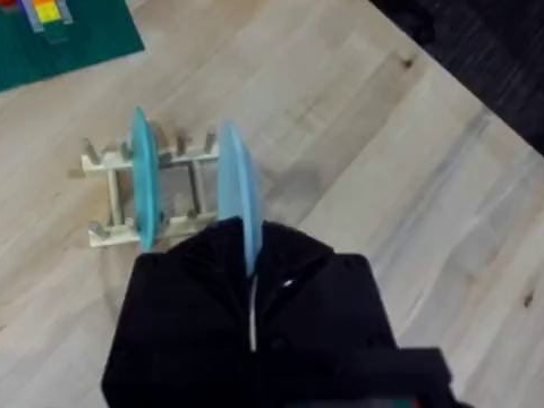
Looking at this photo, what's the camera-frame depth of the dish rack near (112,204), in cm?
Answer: about 37.1 cm
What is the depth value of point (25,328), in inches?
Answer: about 13.4 in
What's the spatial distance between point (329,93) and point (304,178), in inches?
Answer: about 4.0 in
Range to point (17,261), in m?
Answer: about 0.349 m
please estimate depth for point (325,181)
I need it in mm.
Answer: about 430 mm
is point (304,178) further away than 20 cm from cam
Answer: yes
